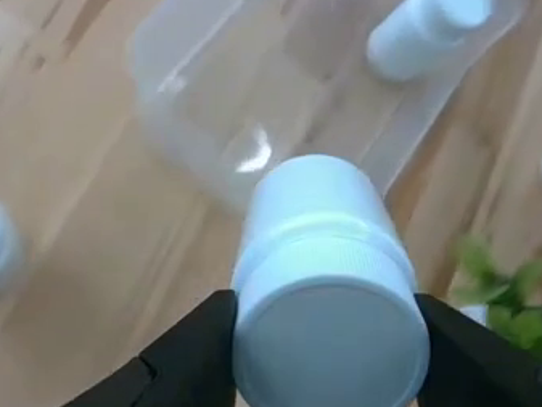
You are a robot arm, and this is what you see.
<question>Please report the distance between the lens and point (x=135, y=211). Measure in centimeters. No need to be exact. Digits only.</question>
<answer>28</answer>
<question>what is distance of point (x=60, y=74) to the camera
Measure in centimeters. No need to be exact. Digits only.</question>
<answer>29</answer>
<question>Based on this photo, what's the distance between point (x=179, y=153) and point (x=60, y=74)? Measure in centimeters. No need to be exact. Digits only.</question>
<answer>8</answer>
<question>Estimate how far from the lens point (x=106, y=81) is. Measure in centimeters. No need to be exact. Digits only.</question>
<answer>29</answer>
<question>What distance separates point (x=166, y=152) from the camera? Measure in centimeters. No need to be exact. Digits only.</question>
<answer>30</answer>
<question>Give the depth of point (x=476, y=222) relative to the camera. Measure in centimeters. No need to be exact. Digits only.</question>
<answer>35</answer>
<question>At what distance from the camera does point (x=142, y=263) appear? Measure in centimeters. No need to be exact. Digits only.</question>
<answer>28</answer>
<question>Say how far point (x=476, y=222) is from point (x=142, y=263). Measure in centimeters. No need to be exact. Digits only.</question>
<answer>22</answer>
